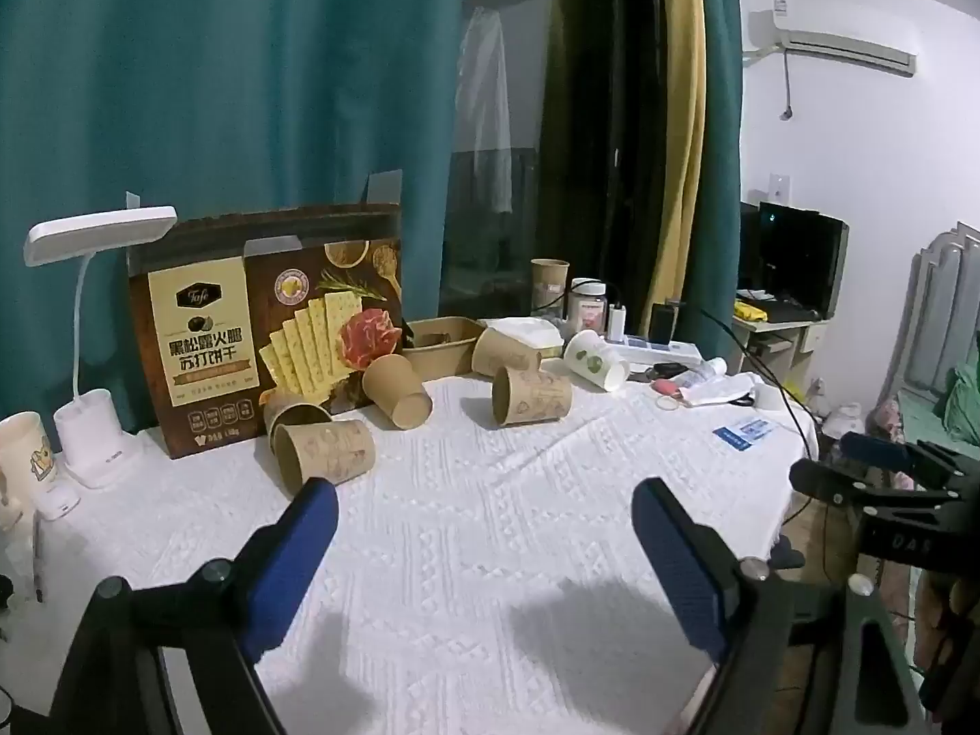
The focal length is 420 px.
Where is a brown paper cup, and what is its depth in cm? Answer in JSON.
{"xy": [391, 381], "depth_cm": 49.6}
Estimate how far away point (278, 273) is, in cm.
41.3
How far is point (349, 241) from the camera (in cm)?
45.7
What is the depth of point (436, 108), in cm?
51.8
